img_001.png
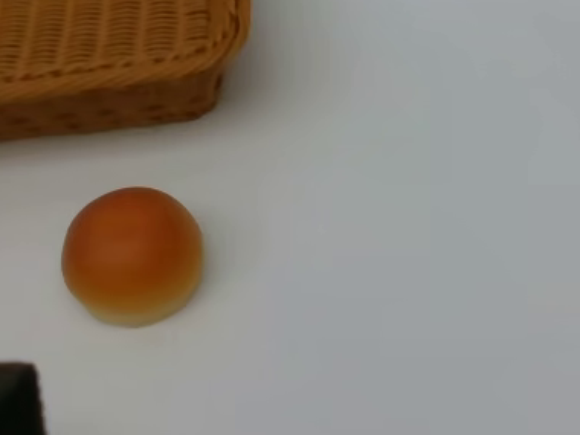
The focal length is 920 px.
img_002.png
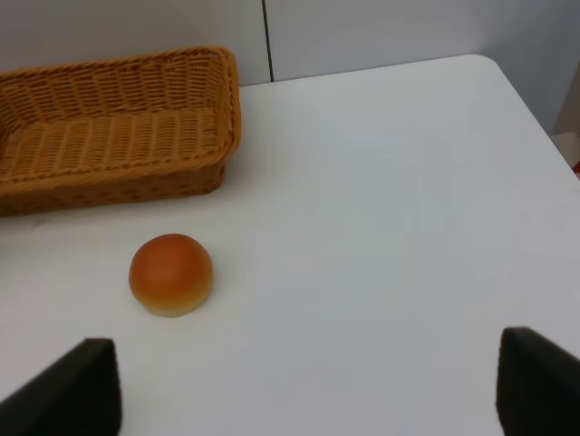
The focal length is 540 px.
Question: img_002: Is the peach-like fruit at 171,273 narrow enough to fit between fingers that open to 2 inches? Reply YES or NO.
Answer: NO

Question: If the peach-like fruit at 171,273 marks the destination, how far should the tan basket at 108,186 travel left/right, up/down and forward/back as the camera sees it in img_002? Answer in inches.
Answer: right 3.0, down 2.9, back 3.4

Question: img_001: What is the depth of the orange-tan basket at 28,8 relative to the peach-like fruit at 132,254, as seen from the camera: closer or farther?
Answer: farther

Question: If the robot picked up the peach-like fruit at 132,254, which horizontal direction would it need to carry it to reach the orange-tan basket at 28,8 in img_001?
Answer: left

